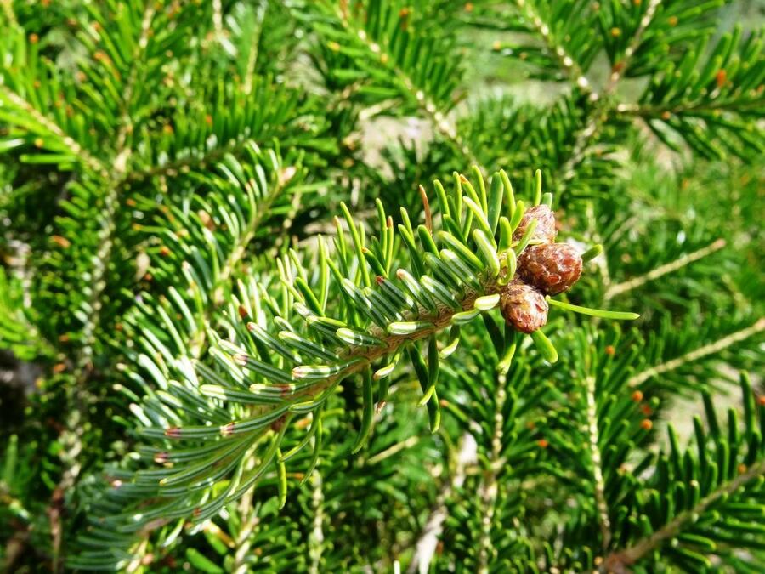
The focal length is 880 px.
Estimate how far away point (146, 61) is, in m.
0.261
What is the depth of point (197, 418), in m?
0.192
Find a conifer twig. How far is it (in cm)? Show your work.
Position in the image: (597, 463)
Edge pixels: (588, 377), (607, 547)
Size in pixels = √((607 − 588)² + (547 − 377)²) = 171 px
Actual size ≈ 4.4 cm
Distance from the camera = focal length × actual size ÷ size in pixels = 880 × 4.4 ÷ 171 = 22.6 cm
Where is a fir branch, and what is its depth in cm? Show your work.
Position in the image: (239, 256)
Edge pixels: (189, 348), (286, 166)
Size in pixels = √((286 − 189)² + (348 − 166)²) = 206 px
Actual size ≈ 5.4 cm
Distance from the camera = focal length × actual size ÷ size in pixels = 880 × 5.4 ÷ 206 = 23.1 cm
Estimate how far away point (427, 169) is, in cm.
27.9
